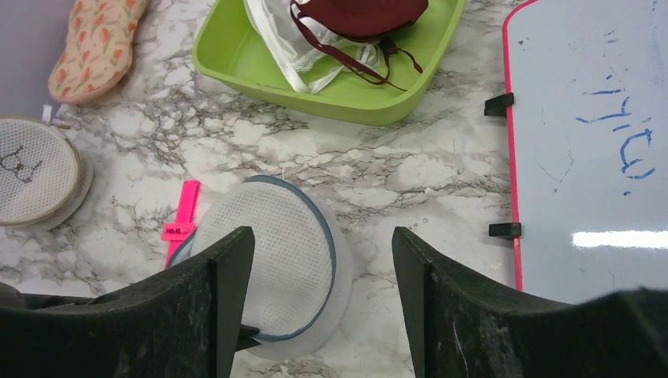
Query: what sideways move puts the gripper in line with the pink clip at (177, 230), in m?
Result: About 0.215 metres left.
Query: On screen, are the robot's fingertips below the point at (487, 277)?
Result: No.
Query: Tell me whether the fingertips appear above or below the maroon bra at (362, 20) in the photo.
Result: The fingertips appear below the maroon bra at (362, 20) in the photo.
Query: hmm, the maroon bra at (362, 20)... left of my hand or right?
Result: Should be right.
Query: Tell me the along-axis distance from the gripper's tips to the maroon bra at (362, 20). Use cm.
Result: 37.9 centimetres or so.
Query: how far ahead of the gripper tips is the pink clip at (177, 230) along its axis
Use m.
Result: 0.185 metres or so.
